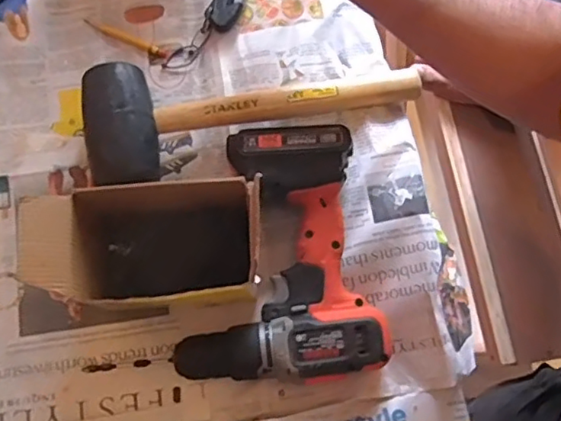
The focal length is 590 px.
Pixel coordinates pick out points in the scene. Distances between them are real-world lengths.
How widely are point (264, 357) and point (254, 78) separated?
0.949 ft

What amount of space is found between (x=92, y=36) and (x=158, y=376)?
1.191ft

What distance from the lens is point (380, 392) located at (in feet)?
1.740

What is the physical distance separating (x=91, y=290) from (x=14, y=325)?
0.412 feet

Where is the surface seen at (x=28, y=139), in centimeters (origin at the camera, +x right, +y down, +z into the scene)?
(-25.8, -7.3, 59.8)

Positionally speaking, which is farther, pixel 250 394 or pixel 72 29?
pixel 72 29

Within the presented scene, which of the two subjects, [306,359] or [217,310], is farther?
[217,310]

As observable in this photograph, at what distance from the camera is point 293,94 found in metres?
0.576

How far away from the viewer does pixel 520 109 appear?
0.435 meters

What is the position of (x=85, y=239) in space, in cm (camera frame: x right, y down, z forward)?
(-16.3, 2.5, 49.0)

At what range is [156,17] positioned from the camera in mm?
634

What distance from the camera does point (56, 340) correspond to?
1.789 ft

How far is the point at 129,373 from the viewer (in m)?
0.543

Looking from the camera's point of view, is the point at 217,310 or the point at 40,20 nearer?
the point at 217,310

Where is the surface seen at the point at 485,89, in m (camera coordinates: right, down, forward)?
(0.155, -0.092, 0.446)

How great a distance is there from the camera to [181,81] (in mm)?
614

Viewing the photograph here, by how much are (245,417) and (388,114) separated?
1.070 feet

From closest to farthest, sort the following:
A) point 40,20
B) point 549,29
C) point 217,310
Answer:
1. point 549,29
2. point 217,310
3. point 40,20

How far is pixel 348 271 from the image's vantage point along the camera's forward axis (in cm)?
55.2

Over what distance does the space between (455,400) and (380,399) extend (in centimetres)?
6.7

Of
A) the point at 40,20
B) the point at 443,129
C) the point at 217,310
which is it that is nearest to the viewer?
the point at 217,310

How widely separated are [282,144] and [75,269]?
0.204 metres

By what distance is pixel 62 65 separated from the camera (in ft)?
2.040
